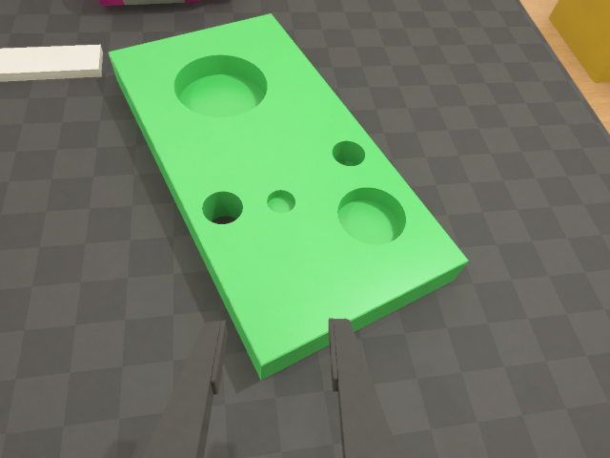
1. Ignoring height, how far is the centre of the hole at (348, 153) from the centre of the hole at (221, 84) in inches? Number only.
3.2
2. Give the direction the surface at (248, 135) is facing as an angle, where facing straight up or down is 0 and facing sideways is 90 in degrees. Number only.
0
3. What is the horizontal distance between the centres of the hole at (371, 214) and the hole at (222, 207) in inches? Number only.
2.7
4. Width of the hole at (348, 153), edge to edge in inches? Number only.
0.7
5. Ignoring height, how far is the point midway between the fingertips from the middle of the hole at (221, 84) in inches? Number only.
6.3
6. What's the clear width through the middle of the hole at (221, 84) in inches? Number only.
2.0
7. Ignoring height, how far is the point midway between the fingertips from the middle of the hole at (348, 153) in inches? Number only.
4.6
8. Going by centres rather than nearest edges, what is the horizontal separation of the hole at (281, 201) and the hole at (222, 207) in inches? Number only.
1.1
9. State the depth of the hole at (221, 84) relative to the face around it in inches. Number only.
0.5
